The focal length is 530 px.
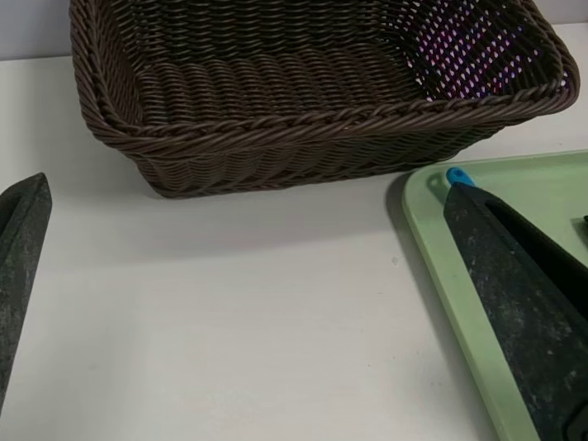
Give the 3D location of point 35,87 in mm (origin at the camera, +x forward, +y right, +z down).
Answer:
(411, -214, -111)

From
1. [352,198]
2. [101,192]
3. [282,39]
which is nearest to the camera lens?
[101,192]

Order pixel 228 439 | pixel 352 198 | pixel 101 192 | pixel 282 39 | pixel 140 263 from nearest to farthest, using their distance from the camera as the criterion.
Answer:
pixel 228 439 < pixel 140 263 < pixel 101 192 < pixel 352 198 < pixel 282 39

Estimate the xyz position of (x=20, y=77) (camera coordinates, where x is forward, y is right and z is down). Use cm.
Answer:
(41.5, -22.9, -12.1)

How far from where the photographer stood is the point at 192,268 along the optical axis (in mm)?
341

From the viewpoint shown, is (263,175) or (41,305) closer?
(41,305)

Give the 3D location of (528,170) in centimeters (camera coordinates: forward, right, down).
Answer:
(42.8, 17.2, -3.7)

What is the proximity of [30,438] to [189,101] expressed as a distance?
0.260 meters

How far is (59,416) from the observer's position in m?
0.276

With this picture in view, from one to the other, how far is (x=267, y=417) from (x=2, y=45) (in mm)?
362

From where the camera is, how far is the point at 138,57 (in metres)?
0.415

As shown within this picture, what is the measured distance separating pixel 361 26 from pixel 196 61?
0.145 meters

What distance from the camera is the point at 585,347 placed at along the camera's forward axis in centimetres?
8.6

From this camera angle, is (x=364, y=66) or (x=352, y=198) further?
(x=364, y=66)

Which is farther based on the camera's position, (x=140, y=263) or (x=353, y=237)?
(x=353, y=237)

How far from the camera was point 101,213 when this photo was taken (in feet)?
1.160

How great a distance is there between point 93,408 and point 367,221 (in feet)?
0.708

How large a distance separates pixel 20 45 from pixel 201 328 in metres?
0.292

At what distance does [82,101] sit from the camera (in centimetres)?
27.4

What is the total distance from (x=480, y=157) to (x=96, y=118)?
0.295 meters

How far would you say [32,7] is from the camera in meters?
0.392

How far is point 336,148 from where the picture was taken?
0.343 meters

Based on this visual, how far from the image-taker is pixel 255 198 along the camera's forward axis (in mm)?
380
